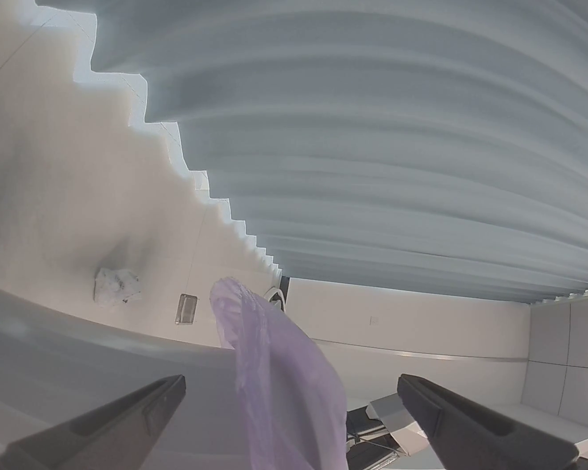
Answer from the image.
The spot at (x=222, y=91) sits 492 mm from the camera.
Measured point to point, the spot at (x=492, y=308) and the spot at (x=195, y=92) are 2946 mm apart.
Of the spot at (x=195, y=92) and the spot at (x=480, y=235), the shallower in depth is the spot at (x=195, y=92).
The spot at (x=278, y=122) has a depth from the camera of 602 mm.
